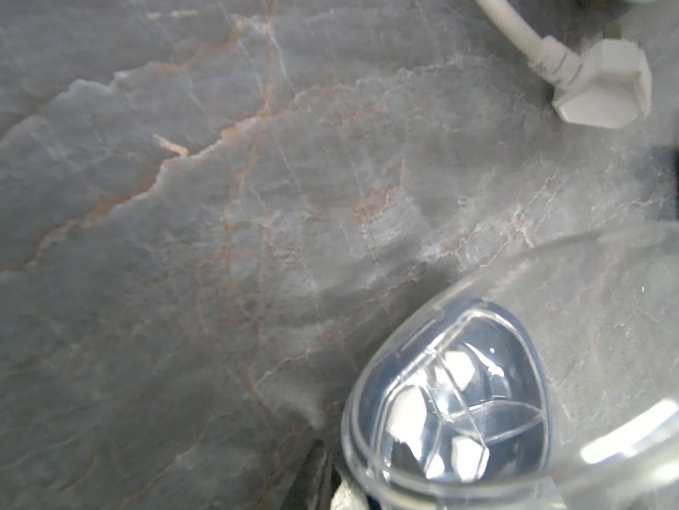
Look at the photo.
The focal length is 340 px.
How far off is the spot at pixel (444, 183) from the spot at pixel (225, 488)? Answer in centimetres. A rough figure will do. 11 cm
the depth at the spot at pixel (183, 317)? Answer in centimetres. A rough figure will do. 9 cm
Depth-wise, how much farther is the spot at pixel (444, 183) than the spot at pixel (225, 488)? Answer in centimetres. A rough figure will do. 3 cm
Estimate how far the spot at pixel (109, 263) lies from the spot at pixel (183, 317) in the physical scene. Answer in centimetres. A rough figure will do. 2 cm
depth from camera for the spot at pixel (187, 483)
Answer in centimetres. A rough figure will do. 8 cm
I'd like the distance from the camera to the spot at pixel (162, 294). Answer in centimetres. A rough figure will do. 8 cm
What distance is there between the spot at pixel (162, 294) and the spot at pixel (86, 452)? Answer in centimetres. A rough figure will do. 3 cm
Does the gap between the lens and the spot at pixel (86, 452) exceed 5 cm? True or false? true
